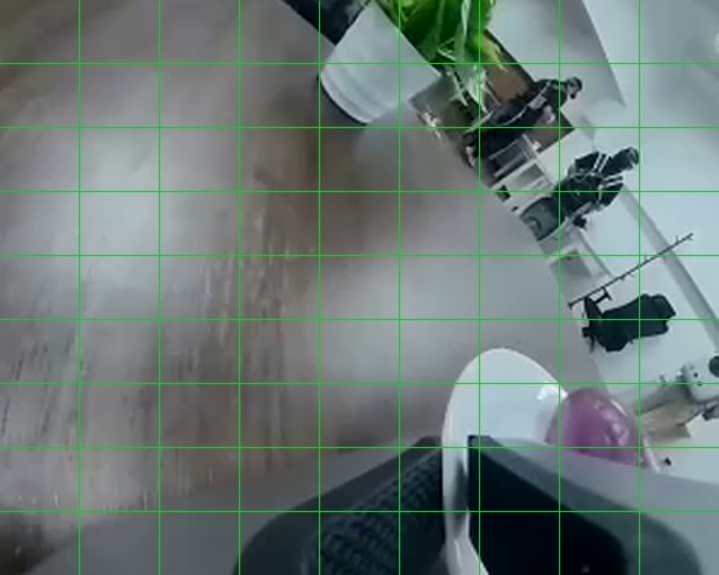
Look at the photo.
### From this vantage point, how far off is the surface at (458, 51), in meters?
around 0.30 metres

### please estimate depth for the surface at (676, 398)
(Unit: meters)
around 2.26 metres

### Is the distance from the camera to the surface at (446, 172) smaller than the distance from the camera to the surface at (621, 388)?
yep

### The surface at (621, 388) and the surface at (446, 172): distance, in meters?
around 3.61 metres

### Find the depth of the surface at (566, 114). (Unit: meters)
around 3.96 metres

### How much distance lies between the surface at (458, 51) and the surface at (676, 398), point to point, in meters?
around 3.40 metres

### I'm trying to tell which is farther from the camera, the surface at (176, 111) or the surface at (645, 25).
the surface at (645, 25)

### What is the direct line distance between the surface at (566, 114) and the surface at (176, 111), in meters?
around 5.17 metres

